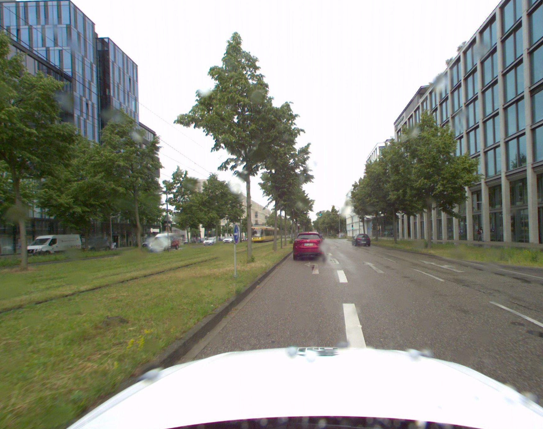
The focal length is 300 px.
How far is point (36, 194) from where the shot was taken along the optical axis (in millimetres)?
28952

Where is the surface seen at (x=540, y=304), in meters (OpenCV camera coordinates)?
(5.49, 1.81, 5.41)

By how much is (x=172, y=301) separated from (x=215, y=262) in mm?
10357

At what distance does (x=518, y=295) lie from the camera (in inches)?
246

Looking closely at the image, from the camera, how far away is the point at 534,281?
7.83m

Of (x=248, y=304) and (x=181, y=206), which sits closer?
(x=248, y=304)

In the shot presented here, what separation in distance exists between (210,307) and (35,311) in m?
3.81

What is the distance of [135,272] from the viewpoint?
1336 cm

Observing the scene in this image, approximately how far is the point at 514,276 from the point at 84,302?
12.5 metres

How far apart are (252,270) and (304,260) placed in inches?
257

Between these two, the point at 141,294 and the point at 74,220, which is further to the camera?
the point at 74,220

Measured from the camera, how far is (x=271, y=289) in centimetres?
858

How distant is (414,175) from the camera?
70.2 ft

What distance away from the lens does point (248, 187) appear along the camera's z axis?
1464 cm

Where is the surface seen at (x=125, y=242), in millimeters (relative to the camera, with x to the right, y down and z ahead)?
(-30409, 5974, 68201)

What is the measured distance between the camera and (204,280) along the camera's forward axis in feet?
31.6

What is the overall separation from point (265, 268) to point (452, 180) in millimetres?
16102

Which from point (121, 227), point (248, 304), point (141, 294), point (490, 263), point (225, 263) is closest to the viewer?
point (248, 304)

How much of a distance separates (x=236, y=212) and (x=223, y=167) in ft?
130

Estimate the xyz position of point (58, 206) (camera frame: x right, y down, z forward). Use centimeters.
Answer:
(-2094, -67, 3320)

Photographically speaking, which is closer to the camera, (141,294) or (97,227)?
(141,294)

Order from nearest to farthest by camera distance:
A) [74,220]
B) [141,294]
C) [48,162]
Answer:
[141,294] → [48,162] → [74,220]

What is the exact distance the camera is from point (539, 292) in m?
6.53
